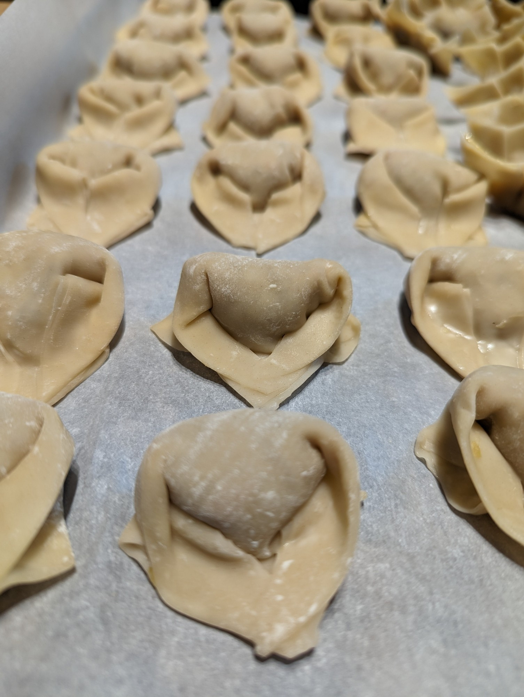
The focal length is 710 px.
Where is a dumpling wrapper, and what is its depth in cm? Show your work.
Pixel: (247, 524)
Opposite edges: (208, 415), (297, 656)
Size in the image = √((297 - 208)² + (656 - 415)²) = 257 px
Physical size ≈ 5.0 cm
Distance = focal length × physical size / size in the image = 710 × 5.0 / 257 = 13.8 cm
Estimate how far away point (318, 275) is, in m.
0.167
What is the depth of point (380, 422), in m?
0.167
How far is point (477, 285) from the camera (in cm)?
17.8
